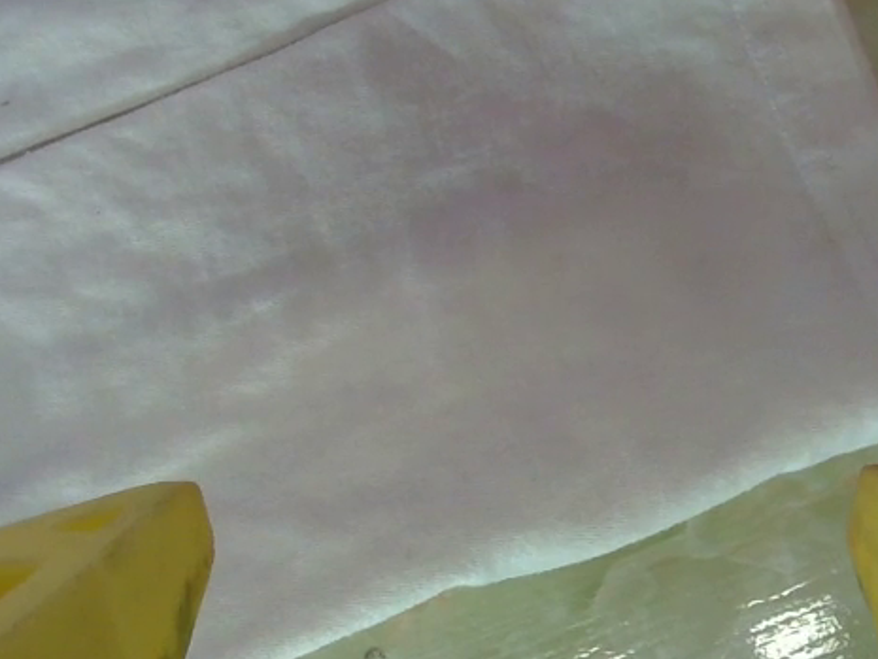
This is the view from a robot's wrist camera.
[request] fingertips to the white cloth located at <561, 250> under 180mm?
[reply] Yes.
